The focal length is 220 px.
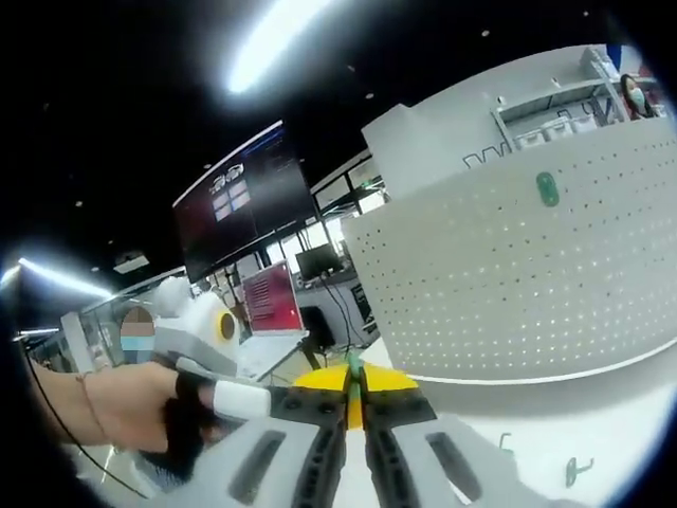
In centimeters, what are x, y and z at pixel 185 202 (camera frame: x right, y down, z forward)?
(-66.2, -22.9, 69.1)

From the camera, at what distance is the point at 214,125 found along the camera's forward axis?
1.765 m

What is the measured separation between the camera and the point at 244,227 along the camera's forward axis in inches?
25.30

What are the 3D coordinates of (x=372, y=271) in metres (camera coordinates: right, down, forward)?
(0.040, 0.022, 0.428)

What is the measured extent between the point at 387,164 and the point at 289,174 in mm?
2524

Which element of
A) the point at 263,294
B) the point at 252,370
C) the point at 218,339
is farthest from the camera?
the point at 263,294

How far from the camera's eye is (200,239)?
691 millimetres

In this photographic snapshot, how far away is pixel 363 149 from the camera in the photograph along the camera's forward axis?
3.639 m

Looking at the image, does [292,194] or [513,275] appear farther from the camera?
[292,194]

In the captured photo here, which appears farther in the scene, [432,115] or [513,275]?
[432,115]

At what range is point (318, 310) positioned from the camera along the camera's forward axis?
8.615 feet

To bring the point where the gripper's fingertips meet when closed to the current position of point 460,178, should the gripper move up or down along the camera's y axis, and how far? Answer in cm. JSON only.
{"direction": "up", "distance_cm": 16.8}

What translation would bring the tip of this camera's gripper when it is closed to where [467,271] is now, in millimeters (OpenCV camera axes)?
(160, -38, 176)

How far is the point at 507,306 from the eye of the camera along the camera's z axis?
271 mm

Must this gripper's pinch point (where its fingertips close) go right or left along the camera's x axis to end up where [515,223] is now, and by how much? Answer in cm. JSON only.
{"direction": "right", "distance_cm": 20.4}

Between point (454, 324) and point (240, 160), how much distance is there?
2.451 ft

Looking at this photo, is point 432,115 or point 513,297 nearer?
point 513,297

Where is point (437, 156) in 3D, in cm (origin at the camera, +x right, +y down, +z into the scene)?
(105.5, -128.3, 241.1)

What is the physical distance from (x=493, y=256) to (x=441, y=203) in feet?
0.351

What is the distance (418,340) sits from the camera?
40.3 centimetres

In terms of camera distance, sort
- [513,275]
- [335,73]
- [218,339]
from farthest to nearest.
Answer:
[335,73] → [513,275] → [218,339]

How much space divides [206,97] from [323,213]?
3.693 meters

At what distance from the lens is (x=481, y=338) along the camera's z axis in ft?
1.022

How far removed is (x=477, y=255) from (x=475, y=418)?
26.9 cm

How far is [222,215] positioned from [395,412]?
77.2cm

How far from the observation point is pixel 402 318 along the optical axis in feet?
1.358

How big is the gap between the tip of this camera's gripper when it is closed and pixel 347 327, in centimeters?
255.3
